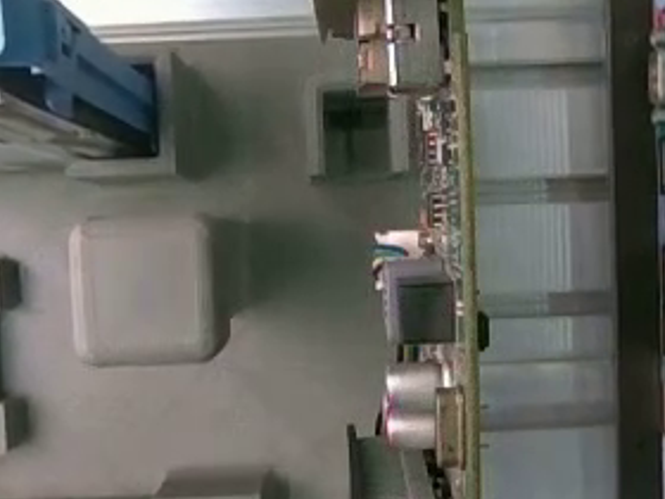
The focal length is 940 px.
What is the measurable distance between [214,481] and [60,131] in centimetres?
14.7

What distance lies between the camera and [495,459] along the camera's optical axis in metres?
0.33

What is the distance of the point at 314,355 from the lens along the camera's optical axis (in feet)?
1.06

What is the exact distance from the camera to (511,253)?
1.070 ft

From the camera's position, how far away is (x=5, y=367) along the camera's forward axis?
323mm

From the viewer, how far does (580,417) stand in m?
0.33

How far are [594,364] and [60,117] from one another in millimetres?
207

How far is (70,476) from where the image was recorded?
324mm

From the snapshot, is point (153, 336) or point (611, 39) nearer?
point (153, 336)

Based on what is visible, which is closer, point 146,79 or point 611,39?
point 146,79

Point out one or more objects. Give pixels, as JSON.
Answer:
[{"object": "gpu", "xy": [442, 236]}]

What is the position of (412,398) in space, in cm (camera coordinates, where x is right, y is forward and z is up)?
(1.2, 13.7, -2.2)

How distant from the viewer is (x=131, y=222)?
182 millimetres

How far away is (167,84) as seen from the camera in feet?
0.93

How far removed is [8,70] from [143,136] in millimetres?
98

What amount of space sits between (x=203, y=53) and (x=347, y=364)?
0.383 feet

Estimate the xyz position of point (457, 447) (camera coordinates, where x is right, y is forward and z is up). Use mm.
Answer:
(17, 127, -27)

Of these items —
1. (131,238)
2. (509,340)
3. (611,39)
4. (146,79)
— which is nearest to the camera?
(131,238)
